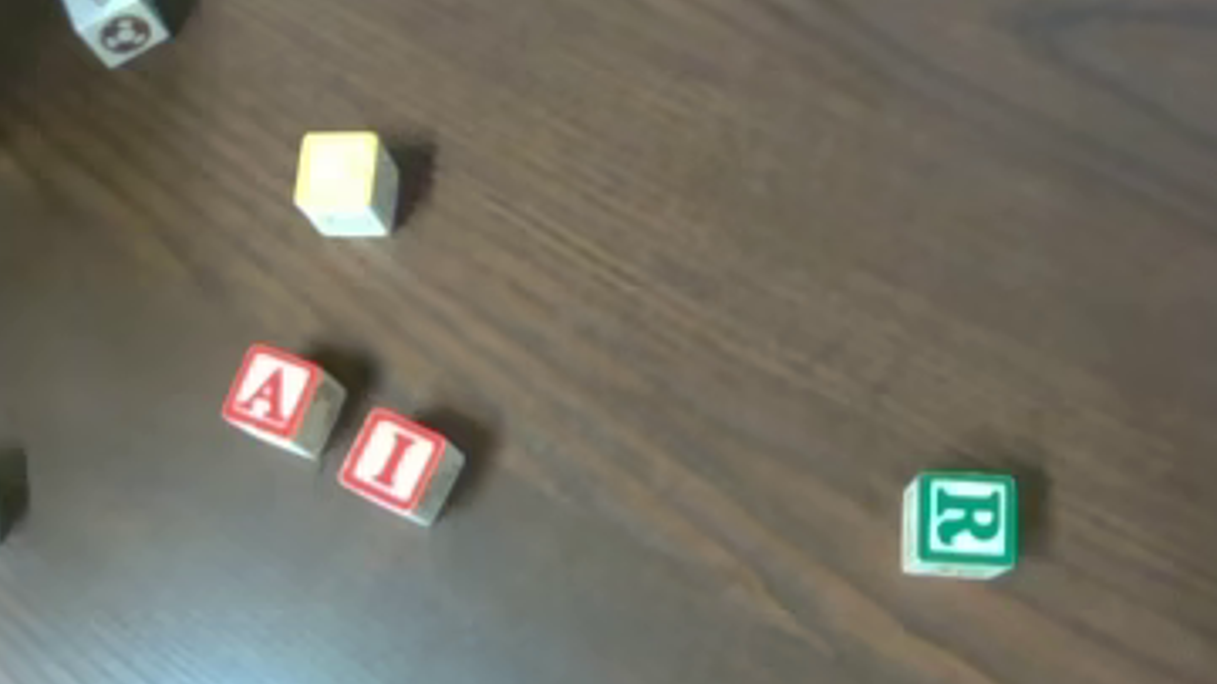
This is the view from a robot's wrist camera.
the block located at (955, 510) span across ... 1.3 inches
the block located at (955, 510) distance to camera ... 13.6 inches
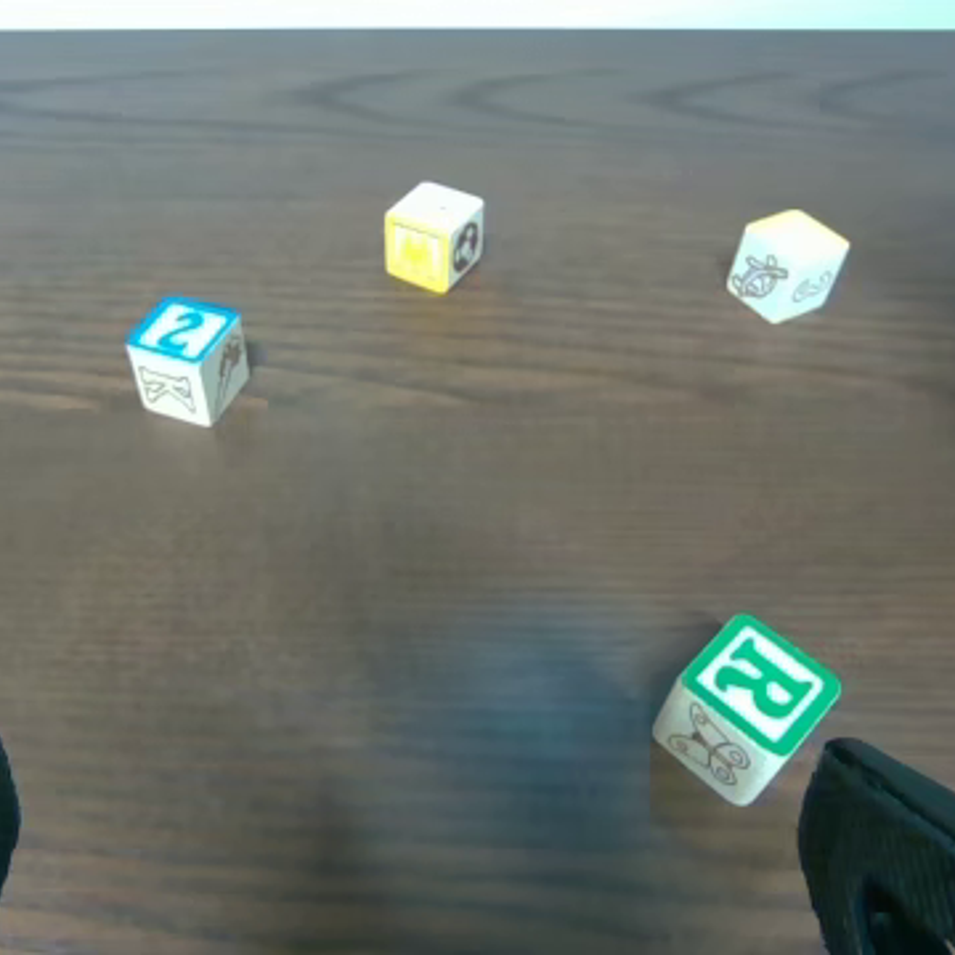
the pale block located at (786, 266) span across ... 1.6 inches
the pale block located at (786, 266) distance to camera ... 13.0 inches
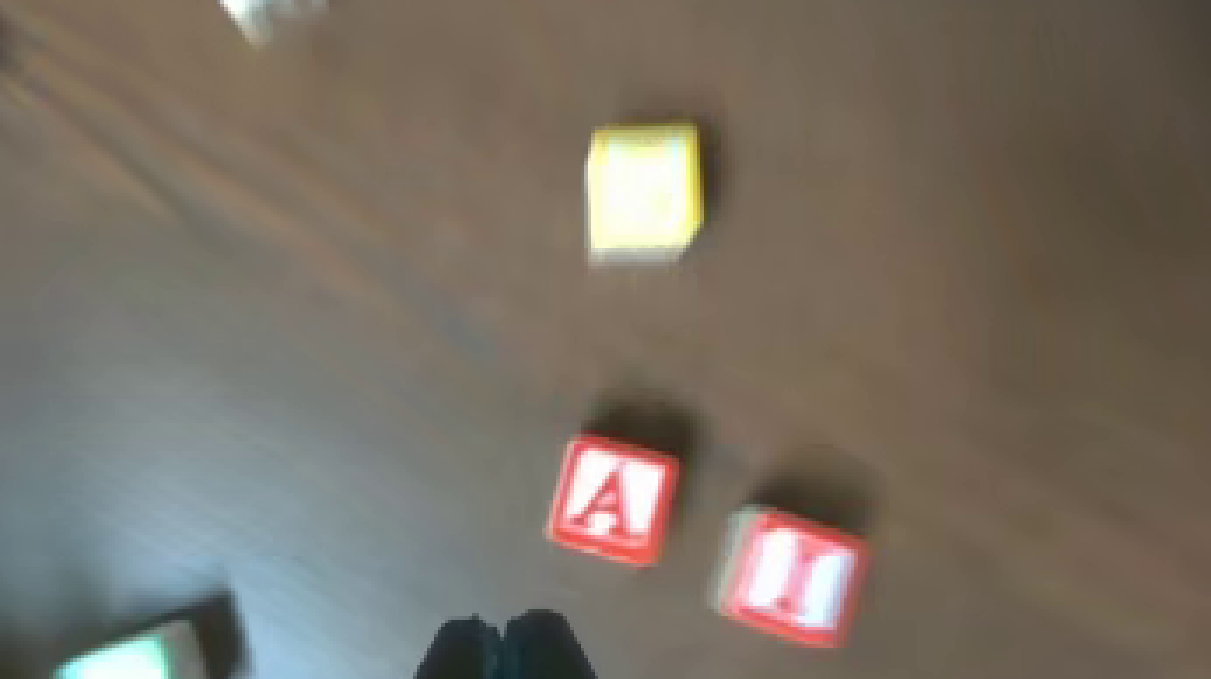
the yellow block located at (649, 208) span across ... 1.3 inches
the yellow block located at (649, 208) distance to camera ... 13.1 inches
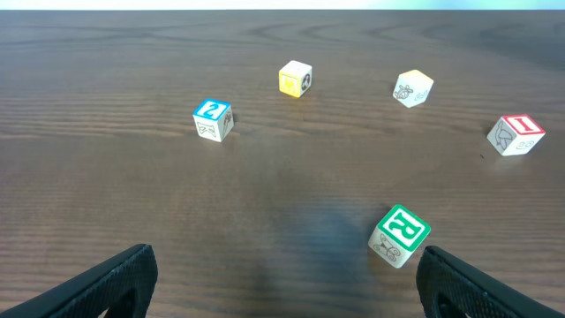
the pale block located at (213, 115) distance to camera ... 11.3 inches
